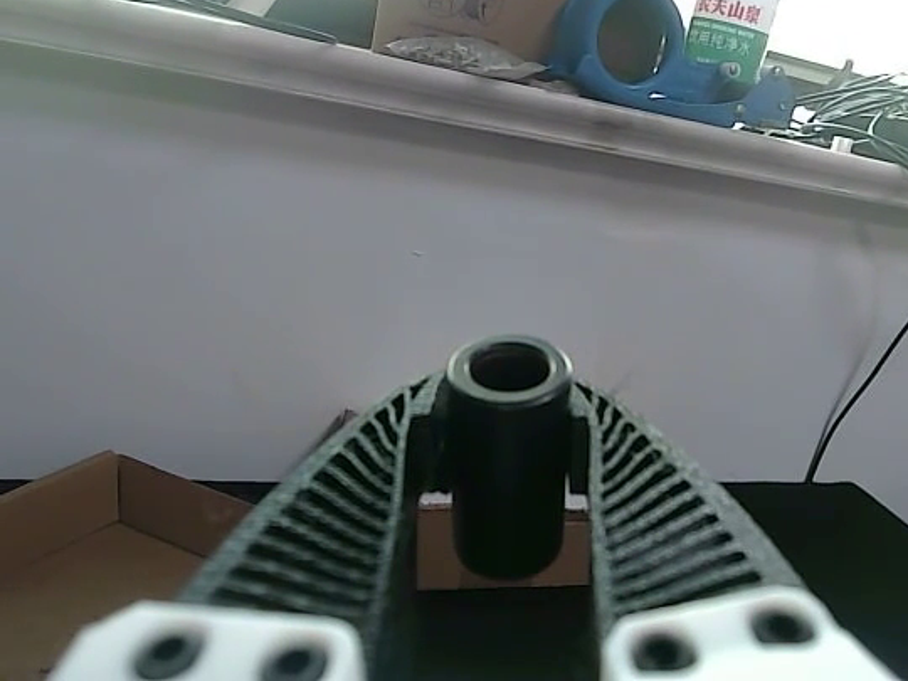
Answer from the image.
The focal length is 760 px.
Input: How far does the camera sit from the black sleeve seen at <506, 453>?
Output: 12 centimetres
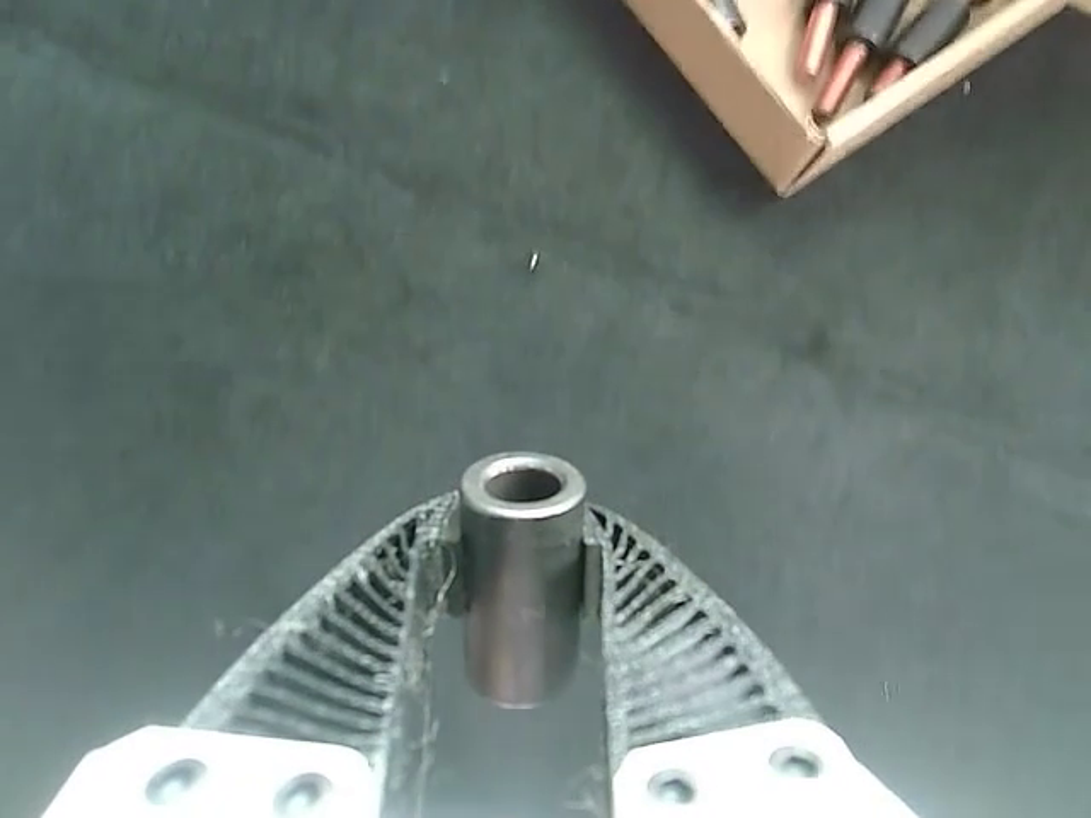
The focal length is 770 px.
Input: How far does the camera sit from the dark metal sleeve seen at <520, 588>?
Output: 12 centimetres
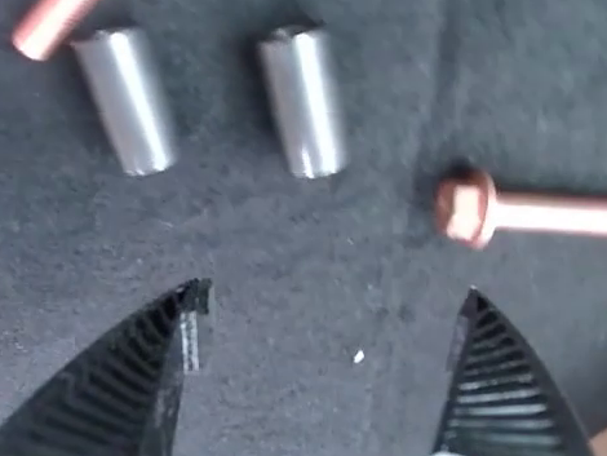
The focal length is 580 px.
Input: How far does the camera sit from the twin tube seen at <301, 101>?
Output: 16 centimetres
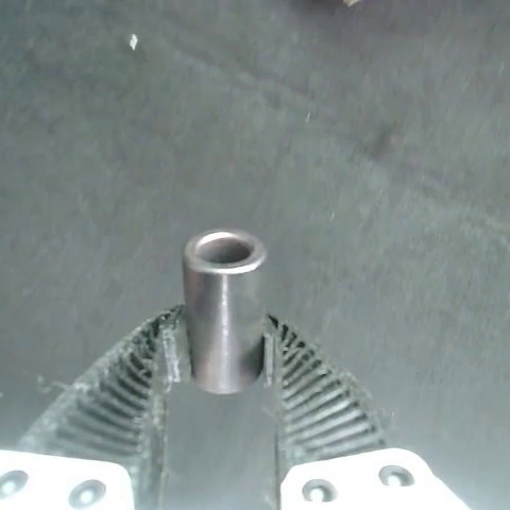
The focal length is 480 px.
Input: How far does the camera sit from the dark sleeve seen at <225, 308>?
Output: 11 centimetres
